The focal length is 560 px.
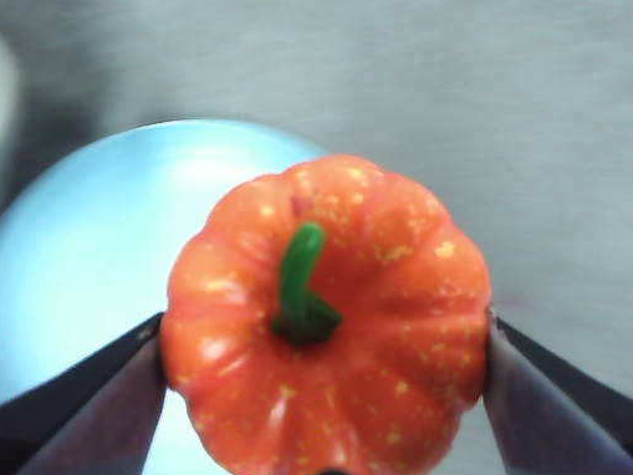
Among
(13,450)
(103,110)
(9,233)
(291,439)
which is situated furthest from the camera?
(103,110)

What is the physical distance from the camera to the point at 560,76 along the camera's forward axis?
37.8 cm

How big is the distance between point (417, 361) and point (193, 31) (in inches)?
11.17

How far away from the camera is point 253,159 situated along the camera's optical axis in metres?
0.303

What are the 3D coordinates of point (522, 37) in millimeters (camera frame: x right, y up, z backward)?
(142, 137, -381)

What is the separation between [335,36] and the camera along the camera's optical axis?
0.352m

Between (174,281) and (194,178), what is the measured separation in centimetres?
19.2

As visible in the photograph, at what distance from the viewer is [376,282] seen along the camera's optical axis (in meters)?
0.114

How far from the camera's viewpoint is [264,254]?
11.6 cm

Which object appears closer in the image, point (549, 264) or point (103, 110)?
point (103, 110)

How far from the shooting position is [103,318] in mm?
276

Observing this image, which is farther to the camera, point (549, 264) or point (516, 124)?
point (516, 124)

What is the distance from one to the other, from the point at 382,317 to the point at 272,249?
1.03 inches

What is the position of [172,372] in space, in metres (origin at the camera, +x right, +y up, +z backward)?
(-0.029, -0.027, -0.113)

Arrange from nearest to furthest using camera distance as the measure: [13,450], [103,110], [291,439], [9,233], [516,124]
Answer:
1. [13,450]
2. [291,439]
3. [9,233]
4. [103,110]
5. [516,124]

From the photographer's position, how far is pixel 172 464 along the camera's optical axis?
26.3 cm

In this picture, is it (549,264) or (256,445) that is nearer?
(256,445)

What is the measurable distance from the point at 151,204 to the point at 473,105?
0.687 feet

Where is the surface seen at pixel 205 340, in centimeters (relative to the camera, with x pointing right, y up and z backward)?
(-2.2, -2.0, -11.0)

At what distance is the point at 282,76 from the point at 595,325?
0.778 ft

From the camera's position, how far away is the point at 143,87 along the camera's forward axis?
316 mm

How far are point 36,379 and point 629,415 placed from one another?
249 mm

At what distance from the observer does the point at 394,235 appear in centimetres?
11.5
